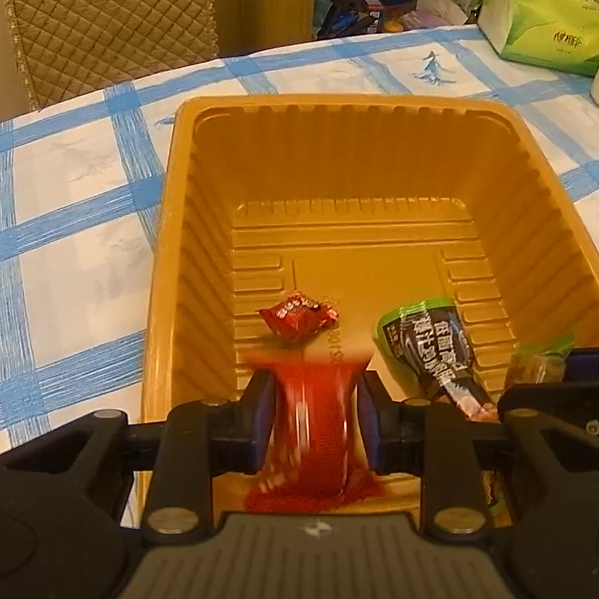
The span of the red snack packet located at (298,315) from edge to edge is 3.0 centimeters.
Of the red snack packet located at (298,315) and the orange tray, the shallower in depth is the red snack packet.
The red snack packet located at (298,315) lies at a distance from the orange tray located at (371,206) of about 11.0 centimeters.
